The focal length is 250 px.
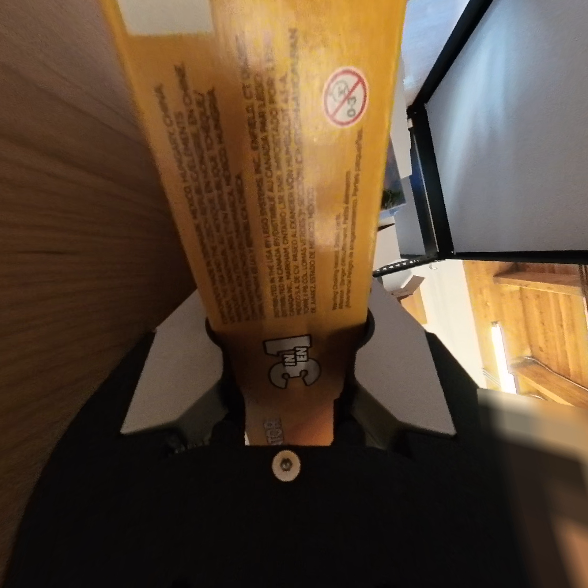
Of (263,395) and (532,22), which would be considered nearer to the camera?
(263,395)

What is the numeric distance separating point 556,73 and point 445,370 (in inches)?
28.57

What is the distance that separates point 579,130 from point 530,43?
216 millimetres

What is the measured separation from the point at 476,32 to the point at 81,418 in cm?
102.6

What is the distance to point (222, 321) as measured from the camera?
3.22 inches

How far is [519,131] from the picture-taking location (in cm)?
56.9

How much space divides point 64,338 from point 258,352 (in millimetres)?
77

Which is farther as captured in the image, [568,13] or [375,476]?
[568,13]

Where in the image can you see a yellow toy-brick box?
(261, 178)

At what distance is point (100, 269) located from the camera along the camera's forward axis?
118 mm

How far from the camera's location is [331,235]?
0.065 m

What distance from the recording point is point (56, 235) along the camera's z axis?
0.339 feet

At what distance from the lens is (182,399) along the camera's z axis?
0.067 m

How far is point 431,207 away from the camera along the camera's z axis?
1012 millimetres

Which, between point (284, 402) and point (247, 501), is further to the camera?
point (284, 402)

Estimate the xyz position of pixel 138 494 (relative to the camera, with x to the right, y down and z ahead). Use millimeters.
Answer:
(-29, 38, 46)

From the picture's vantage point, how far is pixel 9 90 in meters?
0.100

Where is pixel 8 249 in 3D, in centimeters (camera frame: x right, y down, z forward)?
(-10.0, -1.6, 8.6)
